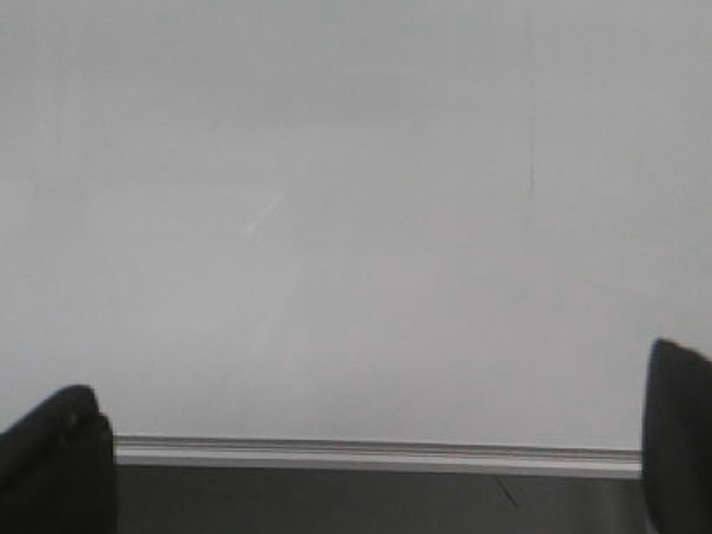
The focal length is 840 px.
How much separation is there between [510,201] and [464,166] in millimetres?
25

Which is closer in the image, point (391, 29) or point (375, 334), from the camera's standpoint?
point (391, 29)

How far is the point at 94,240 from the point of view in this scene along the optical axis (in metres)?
0.356

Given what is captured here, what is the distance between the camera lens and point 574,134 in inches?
12.79

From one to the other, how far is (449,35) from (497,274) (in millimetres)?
108

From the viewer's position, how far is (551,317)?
14.63 inches

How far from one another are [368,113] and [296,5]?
0.162 ft

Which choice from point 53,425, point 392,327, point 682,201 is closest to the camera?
point 53,425

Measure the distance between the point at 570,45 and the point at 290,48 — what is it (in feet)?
0.340

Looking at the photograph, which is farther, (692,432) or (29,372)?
(29,372)

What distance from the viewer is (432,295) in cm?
36.7

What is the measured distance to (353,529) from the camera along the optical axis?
1.071 meters

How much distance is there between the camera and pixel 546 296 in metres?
0.366

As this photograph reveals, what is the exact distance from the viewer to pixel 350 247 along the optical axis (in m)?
0.355

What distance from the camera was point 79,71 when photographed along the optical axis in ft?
1.032

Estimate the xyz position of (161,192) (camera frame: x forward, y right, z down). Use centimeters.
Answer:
(34.3, -7.9, -3.0)

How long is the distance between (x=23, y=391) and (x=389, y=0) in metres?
0.250

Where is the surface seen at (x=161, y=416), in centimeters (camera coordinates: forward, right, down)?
(40.8, -9.2, 7.1)

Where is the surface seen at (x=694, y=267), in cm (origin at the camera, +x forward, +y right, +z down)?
(35.7, 14.3, 0.0)

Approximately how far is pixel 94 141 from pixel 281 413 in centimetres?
15.5

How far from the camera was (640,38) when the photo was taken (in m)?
0.303

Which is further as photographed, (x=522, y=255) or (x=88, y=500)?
(x=522, y=255)

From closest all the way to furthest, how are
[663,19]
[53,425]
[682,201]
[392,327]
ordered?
[53,425], [663,19], [682,201], [392,327]
